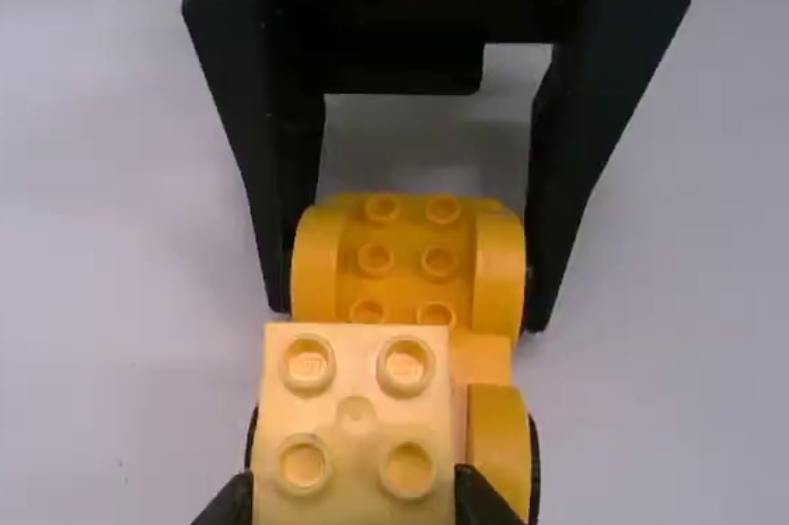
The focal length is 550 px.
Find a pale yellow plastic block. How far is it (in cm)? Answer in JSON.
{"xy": [360, 434], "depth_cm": 8.8}
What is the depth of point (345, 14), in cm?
13.1
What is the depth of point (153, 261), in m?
0.17
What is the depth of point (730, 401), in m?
0.14
